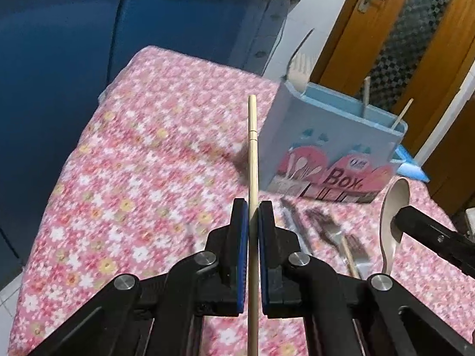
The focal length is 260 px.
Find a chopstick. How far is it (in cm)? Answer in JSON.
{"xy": [252, 155], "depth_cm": 13.8}
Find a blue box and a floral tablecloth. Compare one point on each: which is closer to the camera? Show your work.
Blue box: at (332, 151), depth ≈ 26.2 cm
Floral tablecloth: at (137, 181), depth ≈ 22.4 cm
Compare the depths: 22.4 < 26.2
Answer: floral tablecloth
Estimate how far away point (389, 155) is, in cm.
28.2
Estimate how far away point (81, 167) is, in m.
0.207
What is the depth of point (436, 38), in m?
1.163
